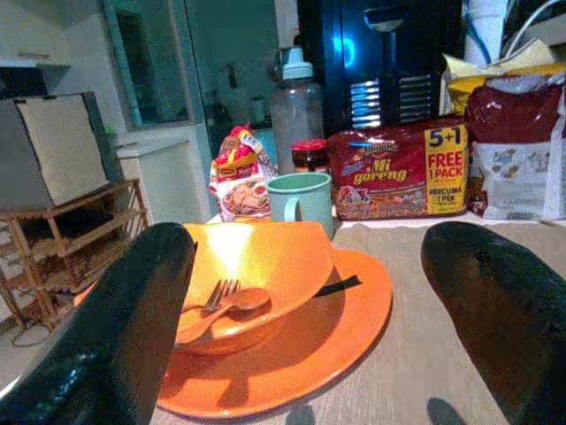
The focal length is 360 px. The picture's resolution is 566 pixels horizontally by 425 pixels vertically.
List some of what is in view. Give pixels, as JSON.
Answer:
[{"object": "water bottle", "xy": [296, 101]}]

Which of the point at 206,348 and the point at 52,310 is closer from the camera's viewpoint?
the point at 206,348

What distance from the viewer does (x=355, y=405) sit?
8.32 inches

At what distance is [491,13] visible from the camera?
0.550m

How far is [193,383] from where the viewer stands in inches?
9.10

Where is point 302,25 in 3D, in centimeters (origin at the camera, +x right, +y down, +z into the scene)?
(3.3, -32.6, 64.3)

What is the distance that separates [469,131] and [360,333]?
0.306m

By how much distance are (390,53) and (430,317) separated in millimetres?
465

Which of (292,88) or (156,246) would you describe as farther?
(292,88)

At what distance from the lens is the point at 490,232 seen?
84 millimetres

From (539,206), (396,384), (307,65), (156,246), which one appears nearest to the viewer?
(156,246)

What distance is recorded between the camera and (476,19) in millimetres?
559

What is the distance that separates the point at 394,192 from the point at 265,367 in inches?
11.89

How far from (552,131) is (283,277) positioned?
0.332 metres

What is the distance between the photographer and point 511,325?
6.7cm

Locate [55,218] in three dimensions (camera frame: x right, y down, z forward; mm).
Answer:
(-867, 43, 1355)

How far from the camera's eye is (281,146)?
597 millimetres

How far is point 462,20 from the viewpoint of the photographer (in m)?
0.567
